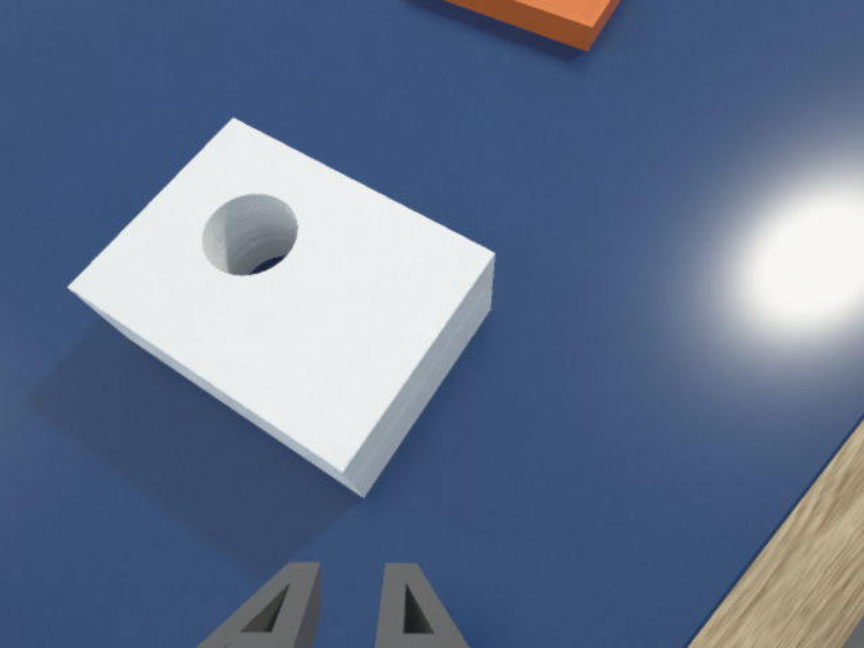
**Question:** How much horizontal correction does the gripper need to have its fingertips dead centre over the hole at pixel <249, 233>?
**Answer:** Roughly 160 millimetres.

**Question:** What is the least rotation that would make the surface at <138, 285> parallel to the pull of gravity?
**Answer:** Roughly 90 deg.

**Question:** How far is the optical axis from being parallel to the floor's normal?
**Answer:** Roughly 25 deg.

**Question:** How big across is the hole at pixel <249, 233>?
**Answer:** Roughly 41 millimetres.

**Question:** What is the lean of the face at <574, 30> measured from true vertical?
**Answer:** Roughly 0 deg.

